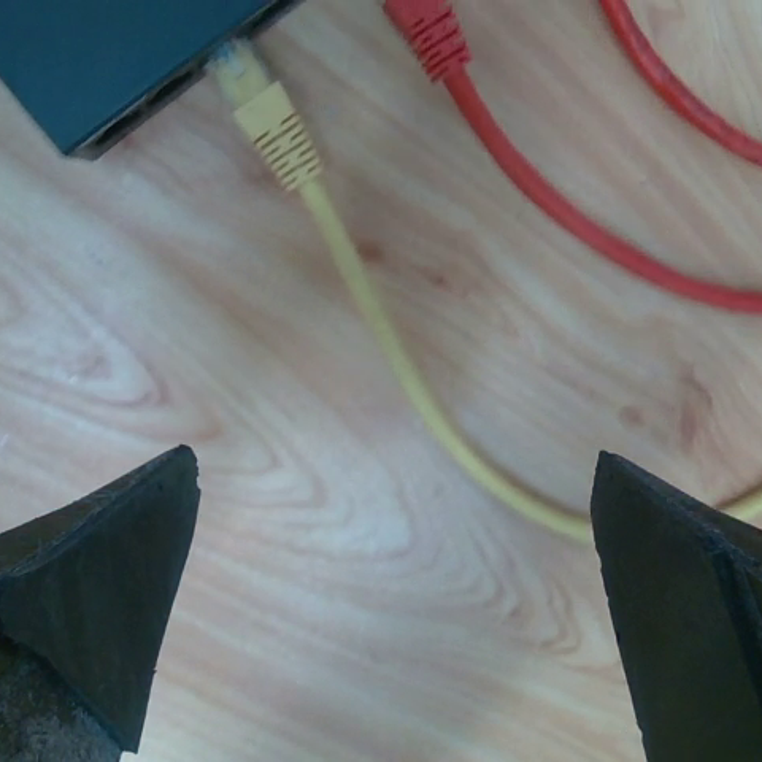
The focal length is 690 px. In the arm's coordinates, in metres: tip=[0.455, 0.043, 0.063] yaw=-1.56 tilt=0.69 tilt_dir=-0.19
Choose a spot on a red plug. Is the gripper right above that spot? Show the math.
Red plug: pixel (429, 35)
Spot straight below the gripper: (363, 411)
Offset right in the image: about 0.013 m
Offset up in the image: about 0.096 m
Image right, in the arm's axes = (cos(yaw), sin(yaw)) = (cos(-1.56), sin(-1.56)) = (0.011, -1.000)
Image up, in the arm's axes = (-sin(yaw), cos(yaw)) = (1.000, 0.011)
Move = offset right * image right + offset up * image up = 0.013 * (0.011, -1.000) + 0.096 * (1.000, 0.011) = (0.096, -0.012) m
Target = tip + move = (0.455, 0.043) + (0.096, -0.012) = (0.551, 0.031) m
Length of the move = sqrt(0.096^2 + (-0.012)^2) = 0.097 m
Lined up (within 0.02 m)? 0.097 >= 0.02, so no
